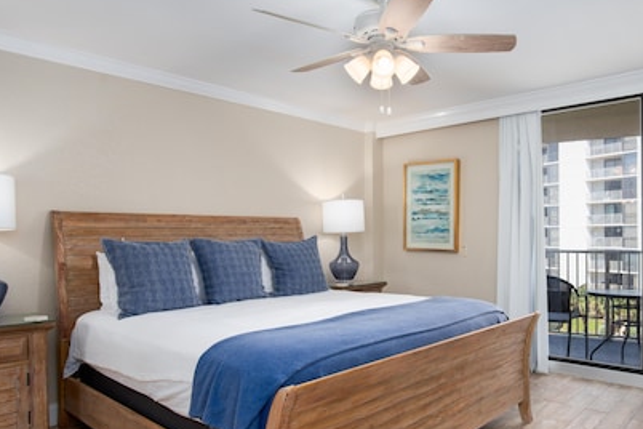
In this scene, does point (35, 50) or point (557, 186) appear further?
point (557, 186)

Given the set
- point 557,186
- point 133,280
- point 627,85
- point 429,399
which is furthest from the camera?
point 557,186

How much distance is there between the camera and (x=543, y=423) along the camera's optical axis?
295 centimetres

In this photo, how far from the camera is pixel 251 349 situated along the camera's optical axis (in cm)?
194

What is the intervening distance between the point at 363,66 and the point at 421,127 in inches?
96.1

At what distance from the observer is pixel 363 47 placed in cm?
276

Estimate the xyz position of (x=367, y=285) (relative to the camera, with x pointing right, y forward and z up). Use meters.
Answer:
(0.46, 4.72, -0.70)

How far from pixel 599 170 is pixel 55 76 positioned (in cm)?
427

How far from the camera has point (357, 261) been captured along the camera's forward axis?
4.97m

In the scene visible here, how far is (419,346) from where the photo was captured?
2.31 metres

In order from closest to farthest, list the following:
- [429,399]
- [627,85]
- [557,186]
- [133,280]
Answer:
[429,399], [133,280], [627,85], [557,186]

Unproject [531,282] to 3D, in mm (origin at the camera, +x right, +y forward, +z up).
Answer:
(1858, 4099, -599)

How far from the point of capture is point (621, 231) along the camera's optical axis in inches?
156

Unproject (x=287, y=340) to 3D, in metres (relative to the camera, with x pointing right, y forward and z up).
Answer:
(-0.13, 2.03, -0.52)

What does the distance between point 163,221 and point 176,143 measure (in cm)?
64

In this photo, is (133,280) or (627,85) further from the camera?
(627,85)

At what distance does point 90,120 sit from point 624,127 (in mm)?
4152

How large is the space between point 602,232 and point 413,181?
1898 mm

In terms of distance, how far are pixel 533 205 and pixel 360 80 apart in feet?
7.30

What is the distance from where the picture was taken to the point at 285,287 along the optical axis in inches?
149

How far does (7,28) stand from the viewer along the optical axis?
318 centimetres

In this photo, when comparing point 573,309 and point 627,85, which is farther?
point 573,309

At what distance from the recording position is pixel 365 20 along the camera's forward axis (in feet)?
8.18
